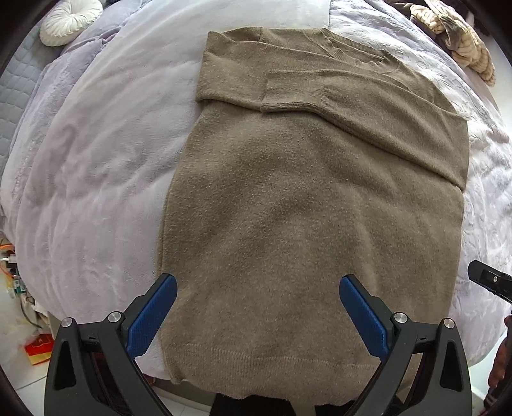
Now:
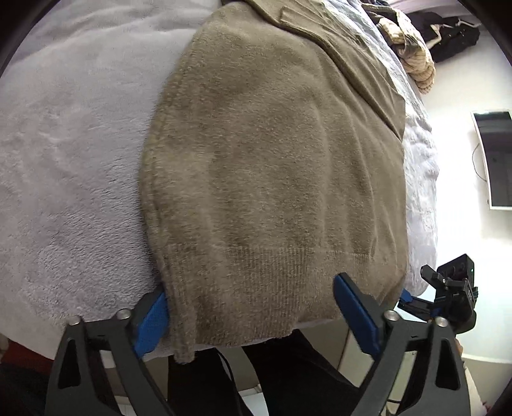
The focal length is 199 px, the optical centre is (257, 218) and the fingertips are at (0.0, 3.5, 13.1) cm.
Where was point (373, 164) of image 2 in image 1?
[395, 256]
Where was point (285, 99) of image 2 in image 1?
[254, 230]
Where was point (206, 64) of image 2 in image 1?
[177, 225]
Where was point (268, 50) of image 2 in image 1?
[235, 173]
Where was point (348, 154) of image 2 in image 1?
[343, 262]
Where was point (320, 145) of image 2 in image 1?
[291, 271]
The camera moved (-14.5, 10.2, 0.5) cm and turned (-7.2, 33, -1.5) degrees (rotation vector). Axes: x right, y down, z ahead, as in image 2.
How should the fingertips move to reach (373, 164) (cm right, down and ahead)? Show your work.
In image 1: (395, 256)
Lens distortion: large, but it has little effect on this depth
Without the rotation = (395, 256) rotated by (7.2, -33, 1.5) degrees = (262, 227)
Disparity in x = 262 − 373 = -111 px
Pixels from centre = 262 − 257 = 5 px
Depth = (focal length × move right − pixels from centre × move ahead) ÷ disparity = (199 × (-14.5) − 5 × 0.5) ÷ (-111) = (-2885.5 − 2.5) ÷ (-111) = -2888 ÷ (-111) = 26.0 cm
Right of the camera ≈ 17.9 cm
Down from the camera ≈ -8.3 cm
Offset = (right, down, depth) − fingertips = (17.9, -8.3, 26.0) − (0.0, 3.5, 13.1) = (17.9, -11.8, 12.9) cm
Would the fingertips close on that exact spot? no
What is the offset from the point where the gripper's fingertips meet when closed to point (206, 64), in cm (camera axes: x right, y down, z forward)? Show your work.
In image 1: (177, 225)
Lens distortion: large, but it has little effect on this depth
Without the rotation = (177, 225) rotated by (7.2, -33, 1.5) degrees = (-27, 190)
Disparity in x = -27 − 206 = -233 px
Pixels from centre = -27 − 257 = -284 px
Depth = (focal length × move right − pixels from centre × move ahead) ÷ disparity = (199 × (-14.5) − (-284) × 0.5) ÷ (-233) = (-2885.5 − (-142)) ÷ (-233) = -2743.5 ÷ (-233) = 11.8 cm
Right of the camera ≈ -4.0 cm
Down from the camera ≈ -12.1 cm
Offset = (right, down, depth) − fingertips = (-4.0, -12.1, 11.8) − (0.0, 3.5, 13.1) = (-4.0, -15.6, -1.3) cm
Would the fingertips close on that exact spot? no
